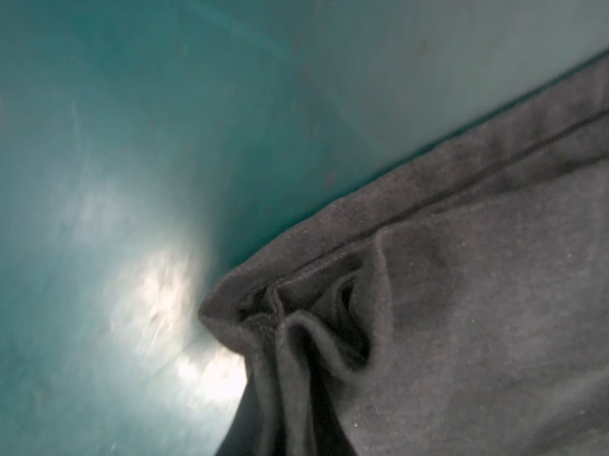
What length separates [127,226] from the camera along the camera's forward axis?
81mm

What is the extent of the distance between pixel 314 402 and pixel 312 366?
15 mm

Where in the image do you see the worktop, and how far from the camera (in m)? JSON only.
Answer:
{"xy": [44, 178], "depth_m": 0.074}

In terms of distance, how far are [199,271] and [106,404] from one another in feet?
0.199

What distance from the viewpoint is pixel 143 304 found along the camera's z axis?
87 millimetres

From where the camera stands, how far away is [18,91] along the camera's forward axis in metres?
0.068

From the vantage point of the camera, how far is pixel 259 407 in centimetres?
6.9

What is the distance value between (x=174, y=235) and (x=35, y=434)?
0.089 m

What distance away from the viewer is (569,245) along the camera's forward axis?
0.108 meters

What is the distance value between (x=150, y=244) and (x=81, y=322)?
3.6 cm

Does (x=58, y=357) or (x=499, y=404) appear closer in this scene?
(x=58, y=357)

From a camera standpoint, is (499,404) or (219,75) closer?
(219,75)

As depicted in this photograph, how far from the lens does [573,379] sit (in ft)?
0.397

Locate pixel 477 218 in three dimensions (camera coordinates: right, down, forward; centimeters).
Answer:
(6.7, -0.4, 10.4)

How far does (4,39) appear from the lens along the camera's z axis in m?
0.065

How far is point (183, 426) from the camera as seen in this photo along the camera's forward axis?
3.93 inches

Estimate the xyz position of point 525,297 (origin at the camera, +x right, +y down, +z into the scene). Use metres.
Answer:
(0.089, 0.026, 0.110)

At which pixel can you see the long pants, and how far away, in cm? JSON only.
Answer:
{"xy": [479, 315], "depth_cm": 10.9}

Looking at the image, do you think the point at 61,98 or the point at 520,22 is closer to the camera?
the point at 61,98
